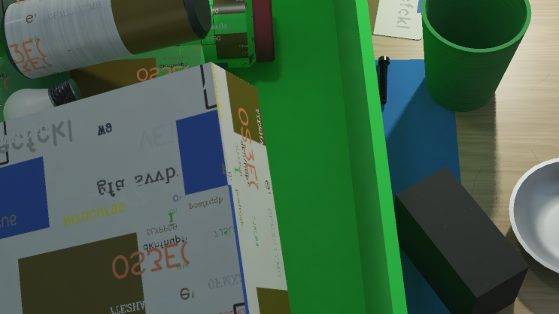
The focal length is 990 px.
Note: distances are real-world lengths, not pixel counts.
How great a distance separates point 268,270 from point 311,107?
275 mm

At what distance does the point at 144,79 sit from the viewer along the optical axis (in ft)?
2.284

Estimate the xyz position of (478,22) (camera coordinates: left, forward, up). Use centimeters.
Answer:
(-15.3, 76.7, 10.3)

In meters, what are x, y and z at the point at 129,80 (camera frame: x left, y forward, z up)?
(0.105, 0.696, 0.054)

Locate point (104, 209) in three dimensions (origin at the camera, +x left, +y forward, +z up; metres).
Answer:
(0.093, 0.527, -0.028)

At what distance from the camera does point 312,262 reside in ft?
2.319

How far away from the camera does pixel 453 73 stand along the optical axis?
725 millimetres

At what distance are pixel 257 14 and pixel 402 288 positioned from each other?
304 mm

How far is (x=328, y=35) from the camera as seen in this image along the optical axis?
0.815 meters

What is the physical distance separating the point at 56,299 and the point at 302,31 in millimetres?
368

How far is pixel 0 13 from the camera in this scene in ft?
2.532

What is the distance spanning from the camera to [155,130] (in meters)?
0.523

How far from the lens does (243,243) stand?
1.641ft

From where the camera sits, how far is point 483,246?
64.9cm

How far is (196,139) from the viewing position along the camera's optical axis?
51.2 cm
